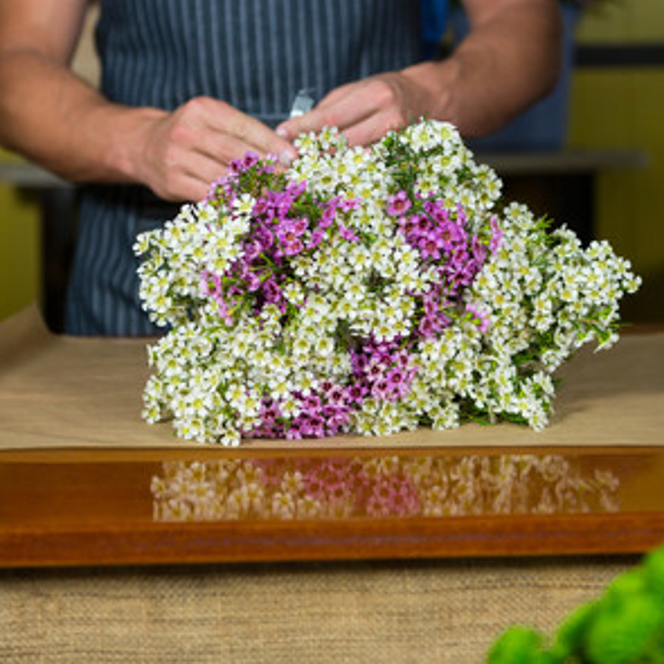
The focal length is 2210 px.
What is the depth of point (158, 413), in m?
1.62
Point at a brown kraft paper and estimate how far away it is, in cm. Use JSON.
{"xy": [588, 397], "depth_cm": 170.2}
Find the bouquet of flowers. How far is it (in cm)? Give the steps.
Pixel: (365, 298)
Edge pixels: (145, 307), (635, 280)
Span in the image = √((635 − 145)² + (307 − 280)²) = 491 px
True span ≈ 34.9 cm
Distance from the camera = focal length × true span / span in the image = 2210 × 34.9 / 491 = 157.1 cm
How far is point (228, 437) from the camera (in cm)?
156.0
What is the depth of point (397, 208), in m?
1.57
